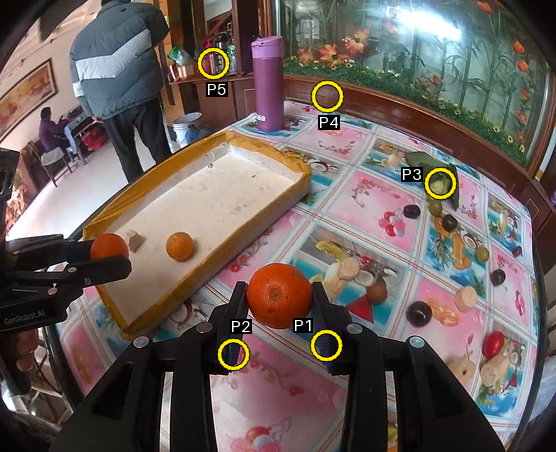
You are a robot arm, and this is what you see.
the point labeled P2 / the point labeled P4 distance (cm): 135.2
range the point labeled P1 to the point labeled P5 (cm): 190.2
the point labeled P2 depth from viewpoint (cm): 7.3
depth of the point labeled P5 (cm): 125.6
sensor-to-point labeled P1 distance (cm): 7.5
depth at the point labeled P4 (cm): 106.6
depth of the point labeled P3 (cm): 26.8
